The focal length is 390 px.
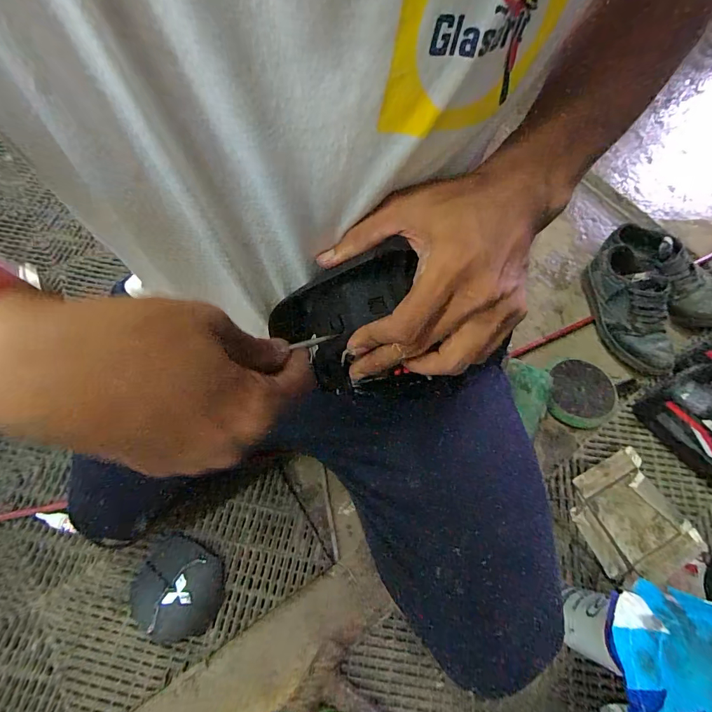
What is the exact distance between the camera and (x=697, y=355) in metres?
0.72

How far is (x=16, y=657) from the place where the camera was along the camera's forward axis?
1.851ft

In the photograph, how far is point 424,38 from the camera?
17.2 centimetres

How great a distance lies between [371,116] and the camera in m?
0.20

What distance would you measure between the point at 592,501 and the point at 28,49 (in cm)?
83.4

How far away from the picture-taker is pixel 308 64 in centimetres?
17.8

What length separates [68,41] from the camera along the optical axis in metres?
0.16

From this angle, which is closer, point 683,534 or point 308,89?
point 308,89

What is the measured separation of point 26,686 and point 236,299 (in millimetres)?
680

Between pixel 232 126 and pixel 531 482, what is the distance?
367mm

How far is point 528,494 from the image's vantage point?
0.36m

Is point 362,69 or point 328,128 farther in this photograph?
point 328,128

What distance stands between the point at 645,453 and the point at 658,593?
1.101 feet

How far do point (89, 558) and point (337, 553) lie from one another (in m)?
0.39

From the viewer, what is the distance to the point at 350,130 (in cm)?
20.3

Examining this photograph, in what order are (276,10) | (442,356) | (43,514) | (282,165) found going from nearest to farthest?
(276,10) → (282,165) → (442,356) → (43,514)

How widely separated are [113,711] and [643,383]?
3.372ft

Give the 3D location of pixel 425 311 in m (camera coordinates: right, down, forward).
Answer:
(0.040, -0.025, 0.224)

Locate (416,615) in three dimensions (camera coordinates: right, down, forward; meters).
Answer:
(0.053, 0.229, 0.346)

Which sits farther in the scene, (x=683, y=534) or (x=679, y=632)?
(x=683, y=534)

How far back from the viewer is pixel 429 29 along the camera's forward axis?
0.17m

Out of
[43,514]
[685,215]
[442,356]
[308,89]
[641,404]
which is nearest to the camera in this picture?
[308,89]

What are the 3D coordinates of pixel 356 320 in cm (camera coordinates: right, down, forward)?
(0.0, -2.5, 27.9)
